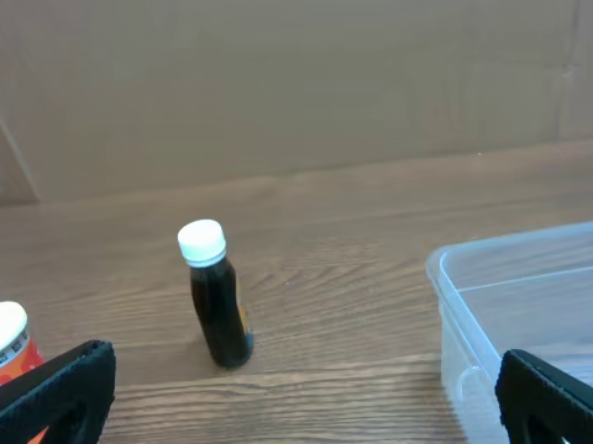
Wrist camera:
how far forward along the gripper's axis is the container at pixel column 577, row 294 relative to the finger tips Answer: 15.7 cm
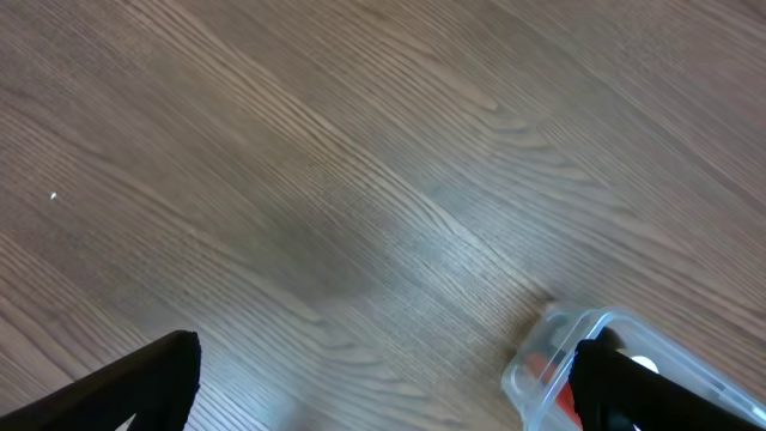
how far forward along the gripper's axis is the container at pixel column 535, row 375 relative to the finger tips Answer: 20.7 cm
